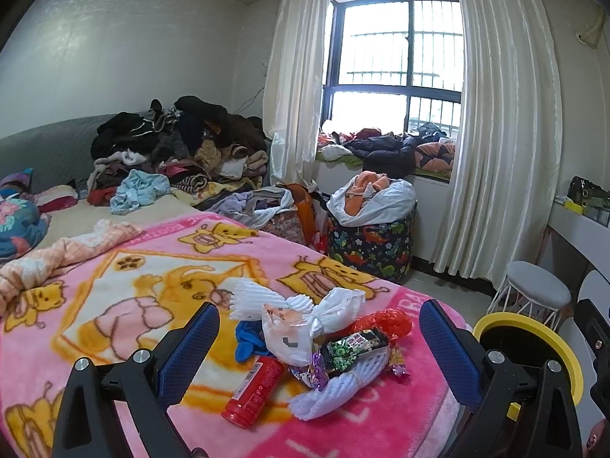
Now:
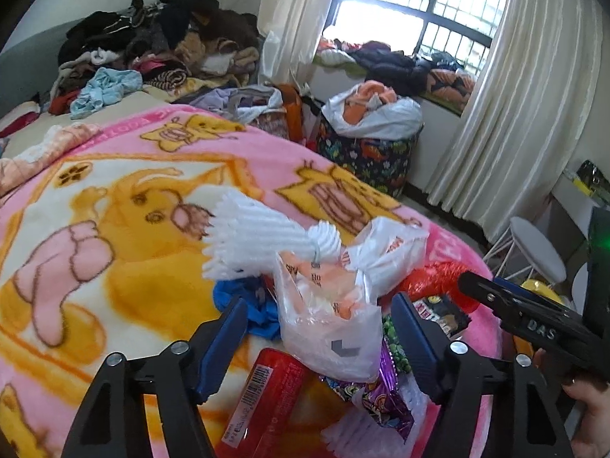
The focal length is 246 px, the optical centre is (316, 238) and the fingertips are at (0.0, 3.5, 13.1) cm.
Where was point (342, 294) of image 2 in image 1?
[294, 322]
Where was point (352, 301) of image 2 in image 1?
[297, 324]
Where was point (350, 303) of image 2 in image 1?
[296, 324]
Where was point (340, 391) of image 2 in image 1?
[297, 375]
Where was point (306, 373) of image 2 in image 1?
[281, 367]
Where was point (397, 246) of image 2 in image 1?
[341, 303]
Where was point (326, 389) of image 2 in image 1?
[295, 380]
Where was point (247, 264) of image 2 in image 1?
[248, 311]
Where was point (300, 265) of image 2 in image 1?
[273, 309]
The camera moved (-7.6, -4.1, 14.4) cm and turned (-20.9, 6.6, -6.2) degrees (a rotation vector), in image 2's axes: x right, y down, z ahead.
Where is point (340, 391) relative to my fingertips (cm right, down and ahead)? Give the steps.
Match in image 1: (297, 375)
Lens distortion: large, but it has little effect on this depth
Corrected for the turn = (297, 375) rotated by (20.9, -6.6, 6.2) degrees = (263, 271)
Parallax in y = 271 - 391 = -120 px
Pixels from centre = 271 - 238 = 33 px
Depth = (focal length × move down - pixels from centre × move ahead) / parallax = (246 × (-4.1) - 33 × 14.4) / (-120) = (-1008.6 - 475.2) / (-120) = -1483.8 / (-120) = 12.4 cm
Right of the camera ≈ 1.4 cm
Down from the camera ≈ 9.0 cm
Offset = (right, down, depth) - fingertips = (1.4, 9.0, 12.4) - (0.0, 3.5, 13.1) = (1.4, 5.5, -0.7) cm
Between the fingers? no
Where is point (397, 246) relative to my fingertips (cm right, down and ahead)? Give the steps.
Match in image 1: (341, 303)
Lens distortion: small
Corrected for the turn = (341, 303) rotated by (20.9, -6.6, 6.2) degrees = (310, 212)
Parallax in x = 310 - 397 = -87 px
Pixels from centre = 310 - 316 = -6 px
Depth = (focal length × move right - pixels from centre × move ahead) / parallax = (246 × (-7.6) - (-6) × 14.4) / (-87) = (-1869.6 - (-86.4)) / (-87) = -1783.2 / (-87) = 20.5 cm
Right of the camera ≈ 7.1 cm
Down from the camera ≈ 0.6 cm
Offset = (right, down, depth) - fingertips = (7.1, 0.6, 20.5) - (0.0, 3.5, 13.1) = (7.1, -2.9, 7.4) cm
Between the fingers? no
